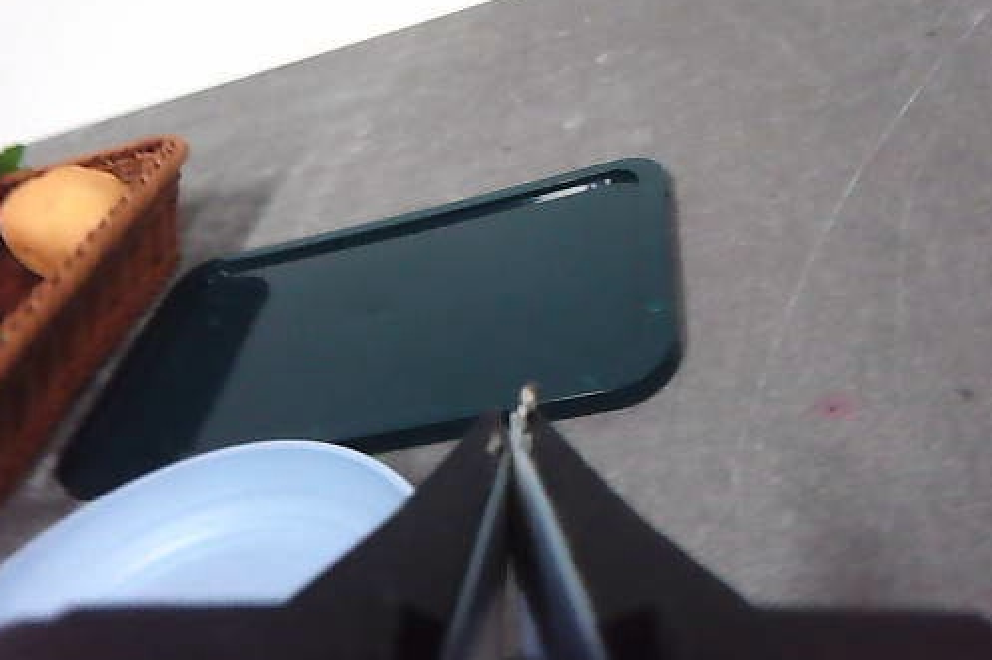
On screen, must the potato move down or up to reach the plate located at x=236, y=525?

Down.

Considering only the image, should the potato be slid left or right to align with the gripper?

Right.

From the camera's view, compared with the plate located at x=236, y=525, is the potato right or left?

Left.

